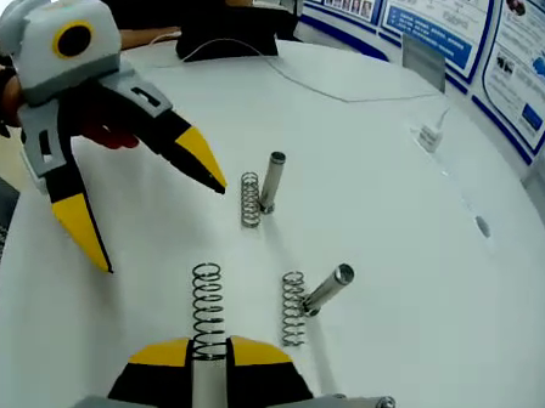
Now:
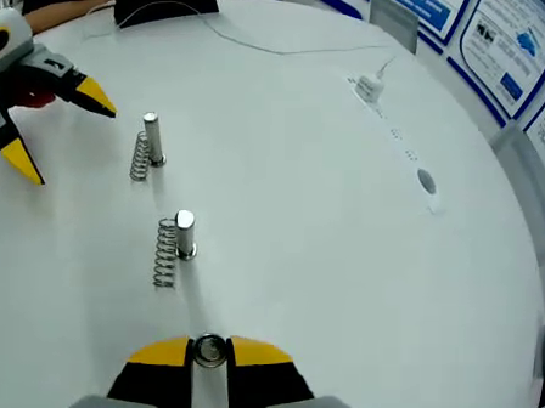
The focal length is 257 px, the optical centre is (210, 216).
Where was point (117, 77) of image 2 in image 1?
[196, 111]
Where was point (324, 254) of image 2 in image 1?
[421, 302]
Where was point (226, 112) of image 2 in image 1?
[320, 159]
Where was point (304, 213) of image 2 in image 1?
[403, 263]
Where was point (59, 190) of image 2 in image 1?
[146, 229]
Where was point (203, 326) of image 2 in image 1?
[327, 383]
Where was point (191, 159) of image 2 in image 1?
[298, 207]
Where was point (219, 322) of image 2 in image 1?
[342, 378]
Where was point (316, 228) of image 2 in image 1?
[413, 278]
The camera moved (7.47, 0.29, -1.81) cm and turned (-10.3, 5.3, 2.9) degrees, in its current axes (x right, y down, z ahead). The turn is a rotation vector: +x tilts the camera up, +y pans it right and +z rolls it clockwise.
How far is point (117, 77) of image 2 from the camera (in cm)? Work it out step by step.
Match in image 1: (196, 111)
Lens distortion: too large to triangulate
Depth by eye ≈ 30.2 cm
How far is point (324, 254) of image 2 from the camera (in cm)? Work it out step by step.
Match in image 1: (421, 302)
Lens distortion: too large to triangulate
Depth by eye ≈ 20.5 cm
